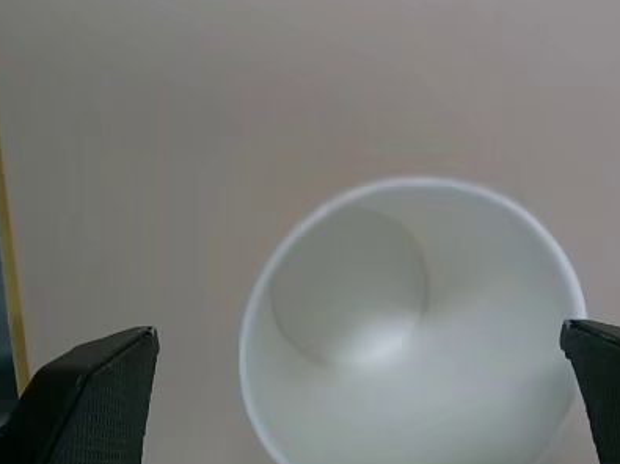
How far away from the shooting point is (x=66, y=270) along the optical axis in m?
0.198

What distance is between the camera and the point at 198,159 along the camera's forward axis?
0.200m

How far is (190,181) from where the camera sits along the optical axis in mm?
200

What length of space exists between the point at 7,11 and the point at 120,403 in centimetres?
15.5

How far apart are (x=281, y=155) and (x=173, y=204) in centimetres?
3.8

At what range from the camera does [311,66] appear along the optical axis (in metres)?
0.202

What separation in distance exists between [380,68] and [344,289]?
0.073 meters

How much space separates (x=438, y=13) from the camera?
0.206 m

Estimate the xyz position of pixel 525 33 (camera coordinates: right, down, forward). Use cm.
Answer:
(7.1, -6.6, 21.0)

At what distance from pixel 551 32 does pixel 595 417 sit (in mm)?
155

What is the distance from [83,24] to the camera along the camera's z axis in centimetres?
19.3

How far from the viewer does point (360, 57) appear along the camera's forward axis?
0.204 m

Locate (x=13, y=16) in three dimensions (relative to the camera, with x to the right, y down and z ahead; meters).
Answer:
(-0.091, -0.066, 0.189)

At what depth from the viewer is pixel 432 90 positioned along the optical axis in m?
0.207

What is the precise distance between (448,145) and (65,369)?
160 millimetres

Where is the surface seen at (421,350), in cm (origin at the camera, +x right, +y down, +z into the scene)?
(3.4, 3.6, 18.9)

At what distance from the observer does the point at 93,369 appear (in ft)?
0.253

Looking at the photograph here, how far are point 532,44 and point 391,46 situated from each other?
0.048 metres
